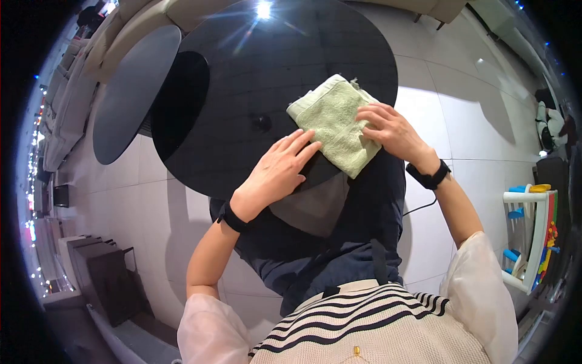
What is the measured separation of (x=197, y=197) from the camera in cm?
79.0

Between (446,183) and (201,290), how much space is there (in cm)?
48.8

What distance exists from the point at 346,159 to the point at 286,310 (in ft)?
1.298

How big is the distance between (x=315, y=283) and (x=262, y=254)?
199 millimetres

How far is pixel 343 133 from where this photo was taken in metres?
0.369

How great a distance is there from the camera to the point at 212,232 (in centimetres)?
27.4

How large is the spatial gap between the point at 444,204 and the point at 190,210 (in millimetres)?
963

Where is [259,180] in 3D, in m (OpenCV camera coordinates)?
(-0.064, -0.010, 0.278)

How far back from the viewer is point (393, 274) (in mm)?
371

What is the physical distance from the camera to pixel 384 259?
1.252ft

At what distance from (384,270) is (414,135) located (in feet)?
0.980

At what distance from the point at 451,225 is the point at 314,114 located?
372 mm

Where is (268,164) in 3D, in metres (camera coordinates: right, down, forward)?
(-0.053, -0.036, 0.292)

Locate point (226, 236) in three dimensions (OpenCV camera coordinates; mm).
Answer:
(-119, 78, 269)

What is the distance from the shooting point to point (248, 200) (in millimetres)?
268

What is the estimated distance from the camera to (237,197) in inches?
10.73

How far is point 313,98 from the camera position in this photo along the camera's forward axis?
1.217 ft

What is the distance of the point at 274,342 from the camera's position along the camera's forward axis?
0.200 m
